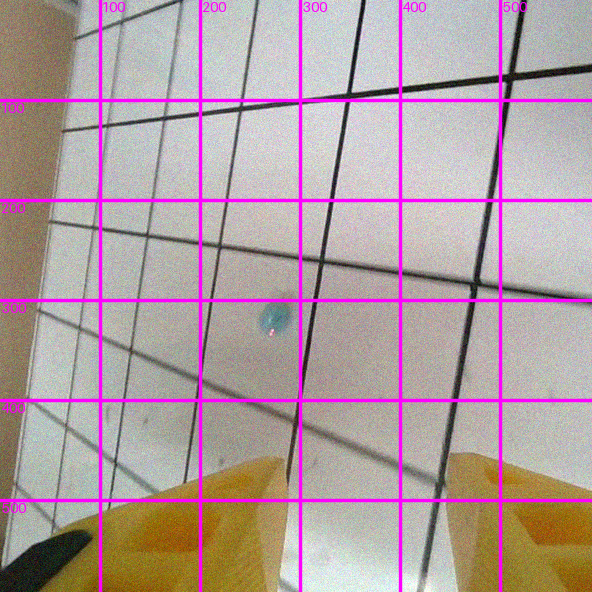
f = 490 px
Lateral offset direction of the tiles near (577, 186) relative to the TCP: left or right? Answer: Right.
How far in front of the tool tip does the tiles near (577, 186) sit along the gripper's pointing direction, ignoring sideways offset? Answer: Approx. 0.14 metres.
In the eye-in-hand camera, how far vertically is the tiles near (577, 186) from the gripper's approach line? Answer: 0.02 metres up.
